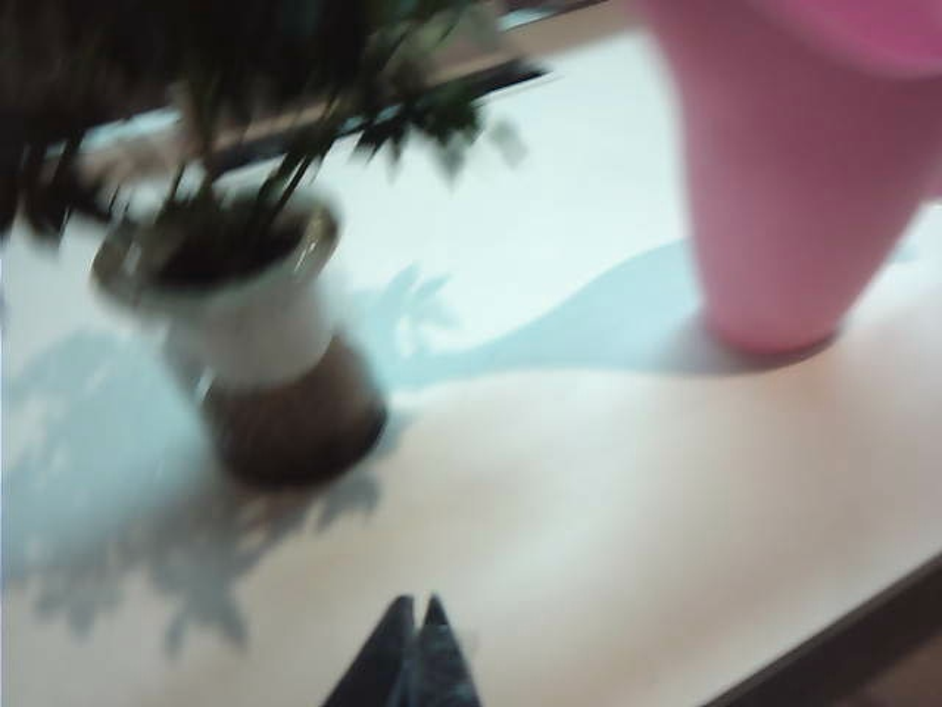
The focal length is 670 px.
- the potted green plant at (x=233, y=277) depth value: 30.0 centimeters
